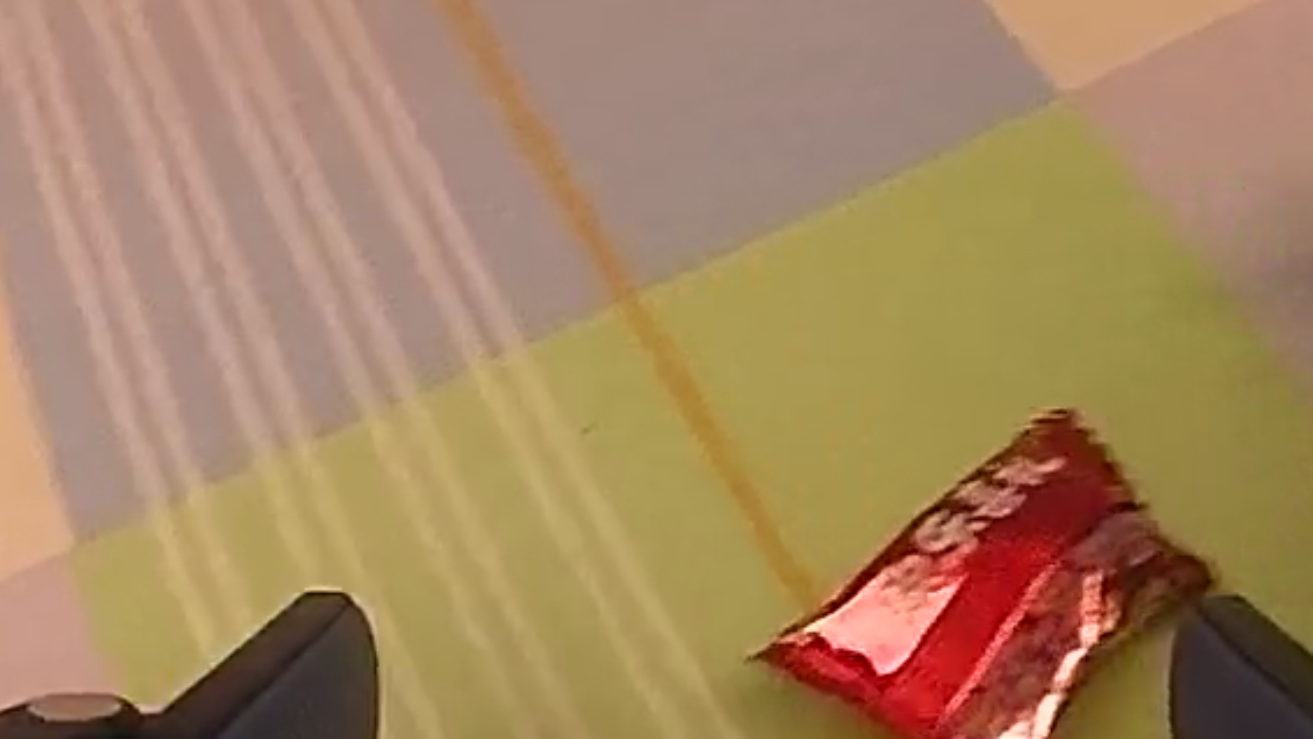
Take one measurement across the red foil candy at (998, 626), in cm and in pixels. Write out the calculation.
Actual size ≈ 2.7 cm
Opposite edges: (910, 524), (1068, 707)
Size in the image = √((1068 − 910)² + (707 − 524)²) = 242 px
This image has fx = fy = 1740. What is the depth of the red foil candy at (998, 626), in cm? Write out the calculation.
Depth = focal length × actual size ÷ size in the image = 1740 × 2.7 ÷ 242 = 19.4 cm
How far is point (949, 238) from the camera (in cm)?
23.1
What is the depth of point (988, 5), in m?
0.26
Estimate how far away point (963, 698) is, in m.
0.18
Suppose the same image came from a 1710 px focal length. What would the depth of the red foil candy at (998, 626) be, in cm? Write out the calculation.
Depth = focal length × actual size ÷ size in the image = 1710 × 2.7 ÷ 242 = 19.1 cm
